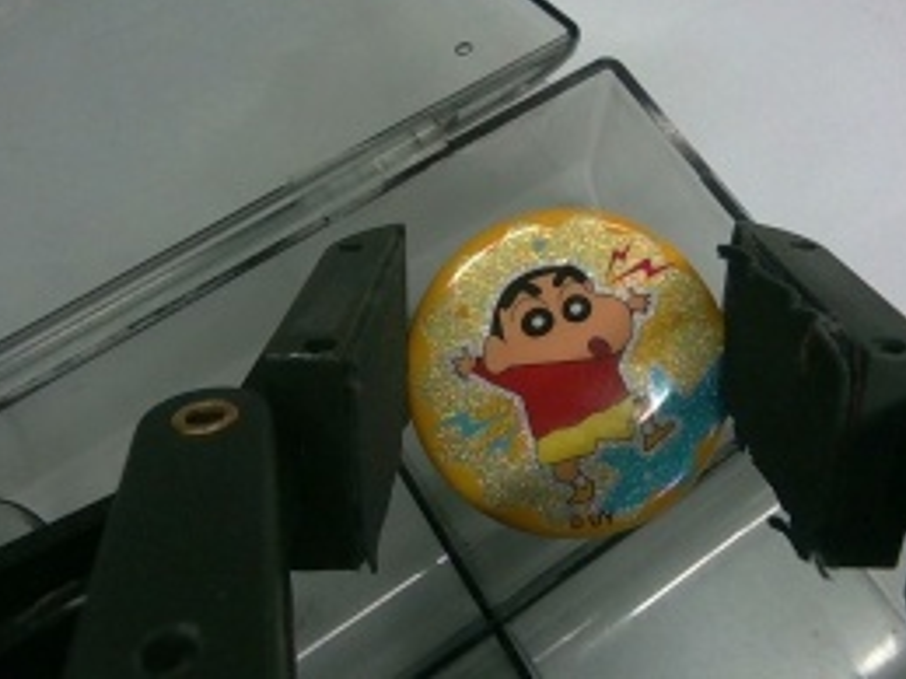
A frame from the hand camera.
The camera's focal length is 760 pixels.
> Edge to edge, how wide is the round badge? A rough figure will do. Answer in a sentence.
To fit around the round badge, the fingers should spread 0.04 m.
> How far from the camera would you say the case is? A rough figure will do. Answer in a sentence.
From where the picture was taken, the case is about 0.17 m away.
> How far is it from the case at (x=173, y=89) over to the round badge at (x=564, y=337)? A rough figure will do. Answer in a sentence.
A straight line from the case at (x=173, y=89) to the round badge at (x=564, y=337) would be 0.12 m long.
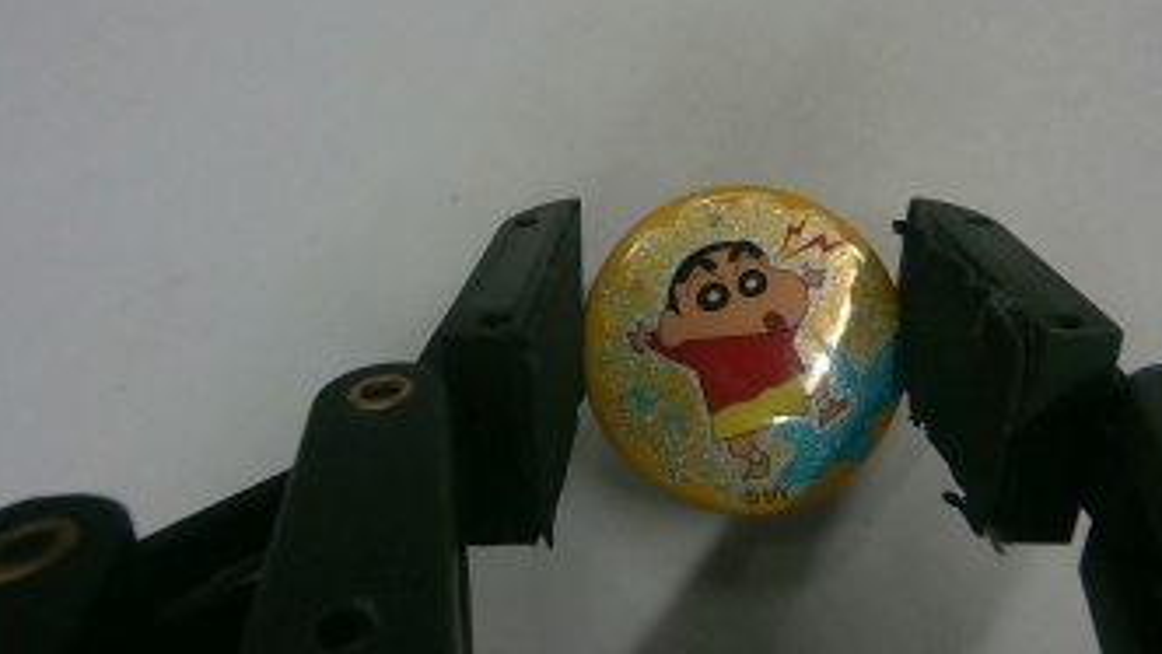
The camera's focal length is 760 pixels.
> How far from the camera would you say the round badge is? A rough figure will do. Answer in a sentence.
From where the picture was taken, the round badge is about 0.09 m away.
